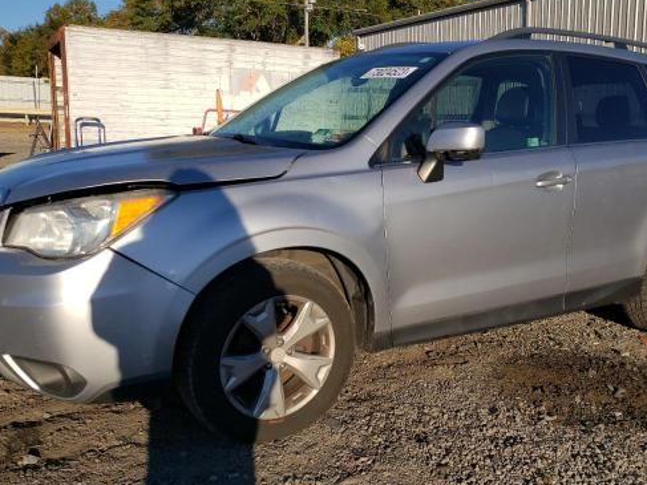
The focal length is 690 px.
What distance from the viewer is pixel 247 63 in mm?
15606

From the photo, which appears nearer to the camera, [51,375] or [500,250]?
[51,375]

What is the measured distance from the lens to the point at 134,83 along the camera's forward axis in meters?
14.5

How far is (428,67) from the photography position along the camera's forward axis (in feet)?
11.2

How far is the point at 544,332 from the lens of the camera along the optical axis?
445 cm

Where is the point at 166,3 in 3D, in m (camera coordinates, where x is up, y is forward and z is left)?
(13.82, 40.37, 9.03)

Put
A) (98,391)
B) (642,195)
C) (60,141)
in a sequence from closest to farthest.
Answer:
(98,391) < (642,195) < (60,141)

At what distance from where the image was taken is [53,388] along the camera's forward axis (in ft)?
8.79

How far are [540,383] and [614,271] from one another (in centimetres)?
82

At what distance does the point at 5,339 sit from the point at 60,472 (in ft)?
1.94

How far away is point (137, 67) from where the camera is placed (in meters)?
14.5

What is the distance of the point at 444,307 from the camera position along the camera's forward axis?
3290mm

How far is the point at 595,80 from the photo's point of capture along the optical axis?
3947 millimetres

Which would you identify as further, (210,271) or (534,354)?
(534,354)

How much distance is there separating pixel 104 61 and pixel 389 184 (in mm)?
12324

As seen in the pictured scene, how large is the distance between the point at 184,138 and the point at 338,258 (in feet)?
4.54

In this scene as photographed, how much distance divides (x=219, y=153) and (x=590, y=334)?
2751mm

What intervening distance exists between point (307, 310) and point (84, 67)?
1243 cm

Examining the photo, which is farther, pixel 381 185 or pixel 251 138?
pixel 251 138

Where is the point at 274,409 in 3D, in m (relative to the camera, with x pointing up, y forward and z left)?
(-0.71, 2.93, 0.21)

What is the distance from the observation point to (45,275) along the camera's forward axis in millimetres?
2548

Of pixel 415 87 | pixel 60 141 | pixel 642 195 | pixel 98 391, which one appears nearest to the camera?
pixel 98 391

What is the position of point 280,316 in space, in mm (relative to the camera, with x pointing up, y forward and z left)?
(-316, 2954, 179)
